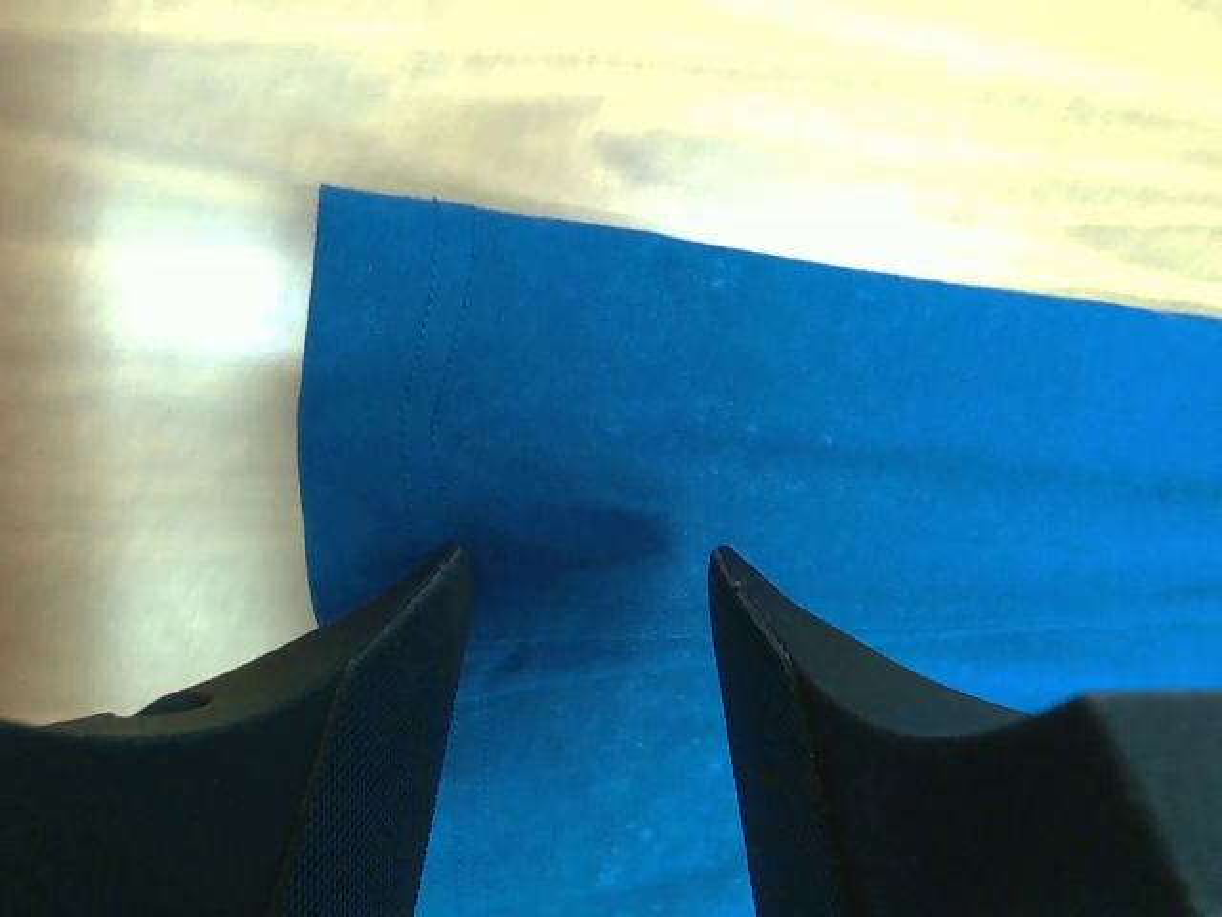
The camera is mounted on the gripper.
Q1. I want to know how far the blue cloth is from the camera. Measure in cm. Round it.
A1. 18 cm.

